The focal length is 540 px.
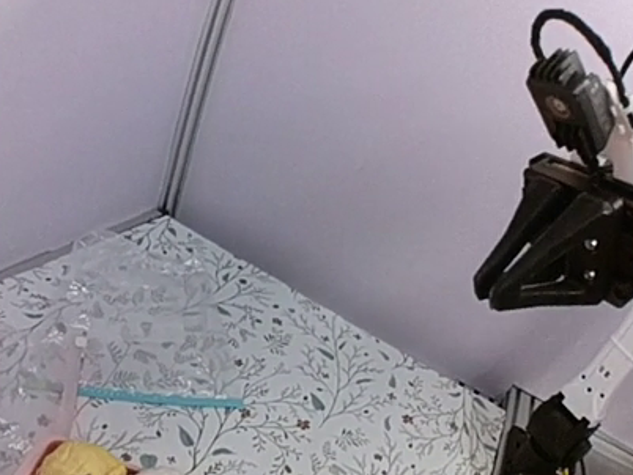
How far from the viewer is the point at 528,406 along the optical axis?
2.750ft

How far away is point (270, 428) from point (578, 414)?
38.6cm

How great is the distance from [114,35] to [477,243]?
2.082 feet

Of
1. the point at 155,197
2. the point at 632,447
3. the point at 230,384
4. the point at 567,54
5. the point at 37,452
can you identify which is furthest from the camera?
the point at 155,197

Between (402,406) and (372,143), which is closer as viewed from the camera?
(402,406)

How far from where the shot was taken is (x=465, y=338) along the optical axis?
87.8cm

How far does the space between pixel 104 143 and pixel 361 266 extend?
18.67 inches

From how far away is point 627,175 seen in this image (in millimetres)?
272

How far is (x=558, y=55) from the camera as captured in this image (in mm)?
241

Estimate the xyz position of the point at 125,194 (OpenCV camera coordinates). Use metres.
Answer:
(-0.343, -0.078, 0.920)

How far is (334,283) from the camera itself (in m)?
0.951

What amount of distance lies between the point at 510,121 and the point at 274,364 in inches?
19.30

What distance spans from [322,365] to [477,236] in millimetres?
313

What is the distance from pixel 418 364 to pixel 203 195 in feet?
1.676

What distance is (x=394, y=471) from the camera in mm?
627

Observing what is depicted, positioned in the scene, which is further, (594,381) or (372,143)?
(372,143)

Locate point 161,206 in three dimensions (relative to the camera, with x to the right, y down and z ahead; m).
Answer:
(-0.310, -0.062, 1.044)

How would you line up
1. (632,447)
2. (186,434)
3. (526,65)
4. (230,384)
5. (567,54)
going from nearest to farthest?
(567,54) → (186,434) → (230,384) → (526,65) → (632,447)

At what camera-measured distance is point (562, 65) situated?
23.6 cm

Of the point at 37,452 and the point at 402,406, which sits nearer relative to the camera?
the point at 37,452

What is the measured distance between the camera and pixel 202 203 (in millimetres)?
1028

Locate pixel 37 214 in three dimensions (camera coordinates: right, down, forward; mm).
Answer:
(-418, -34, 729)

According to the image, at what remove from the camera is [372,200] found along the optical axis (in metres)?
0.877
